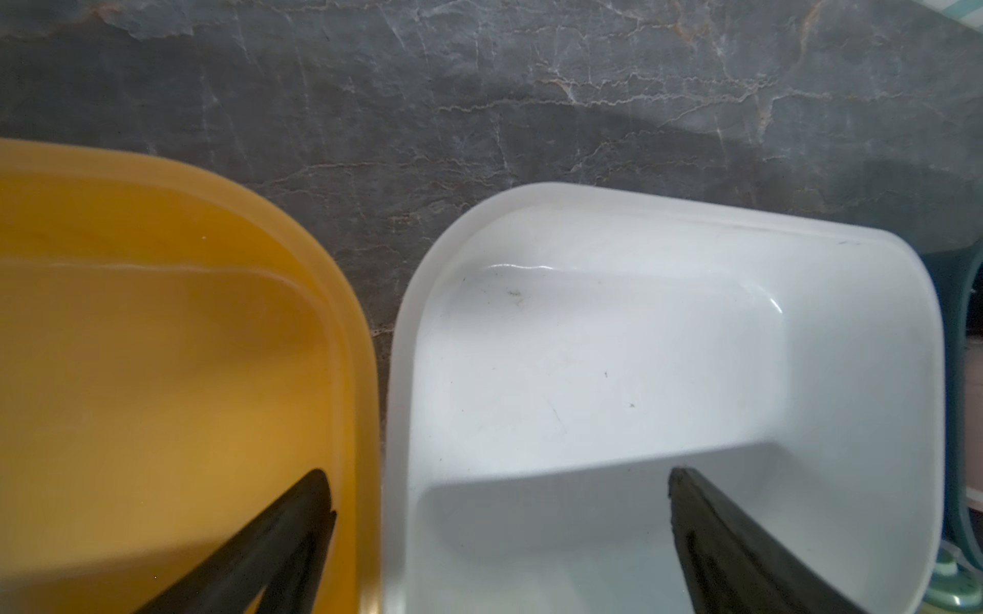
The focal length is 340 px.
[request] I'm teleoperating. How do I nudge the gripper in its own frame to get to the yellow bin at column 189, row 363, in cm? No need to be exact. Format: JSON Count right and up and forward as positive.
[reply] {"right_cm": -11, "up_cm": 1, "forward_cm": 4}
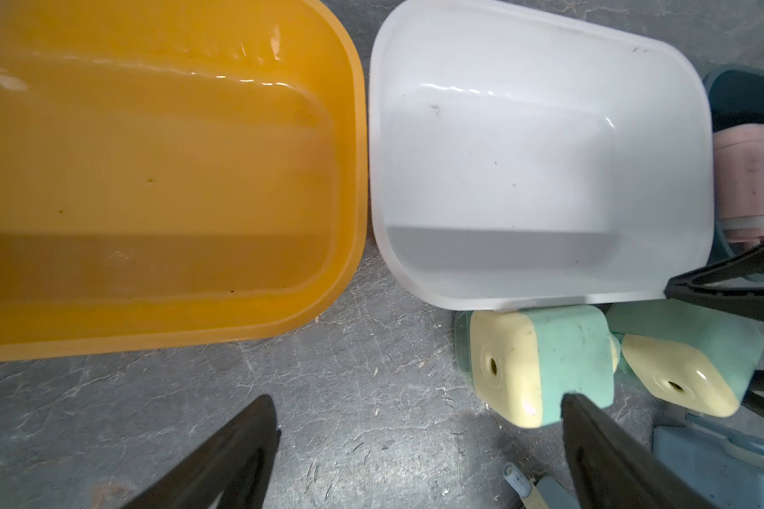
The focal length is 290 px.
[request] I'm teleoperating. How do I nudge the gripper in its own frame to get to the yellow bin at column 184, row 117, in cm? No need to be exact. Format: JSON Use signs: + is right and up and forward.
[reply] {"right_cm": -14, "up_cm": 8, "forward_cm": 13}
